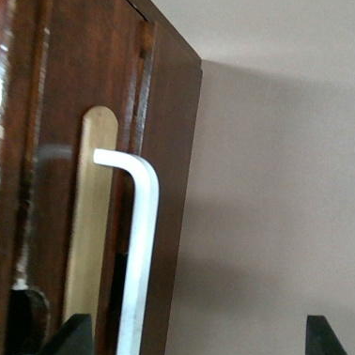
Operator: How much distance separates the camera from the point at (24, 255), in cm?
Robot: 15.1 cm
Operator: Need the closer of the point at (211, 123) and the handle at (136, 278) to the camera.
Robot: the handle at (136, 278)
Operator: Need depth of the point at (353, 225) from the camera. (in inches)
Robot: 11.2 in
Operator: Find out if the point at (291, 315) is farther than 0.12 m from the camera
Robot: yes
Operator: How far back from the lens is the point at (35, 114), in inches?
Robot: 5.8 in
